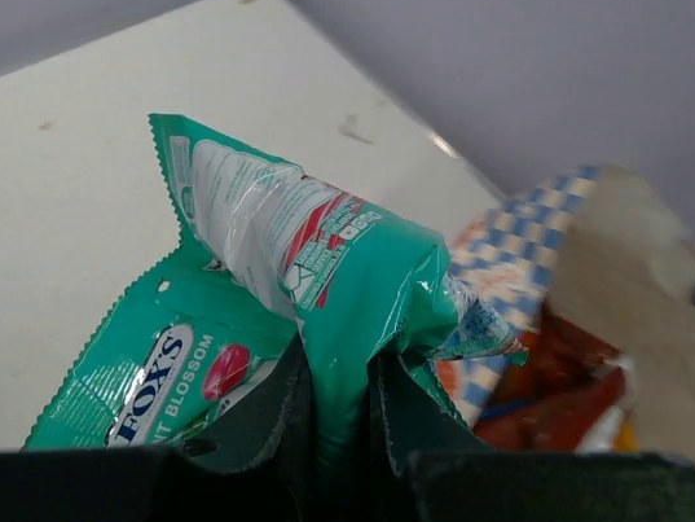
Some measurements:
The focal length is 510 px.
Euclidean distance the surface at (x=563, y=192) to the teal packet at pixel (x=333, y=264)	0.261 m
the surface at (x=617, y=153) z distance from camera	0.593 m
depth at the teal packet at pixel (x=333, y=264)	0.112 m
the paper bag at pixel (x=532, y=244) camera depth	0.305 m
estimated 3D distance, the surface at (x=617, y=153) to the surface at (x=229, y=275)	0.587 m
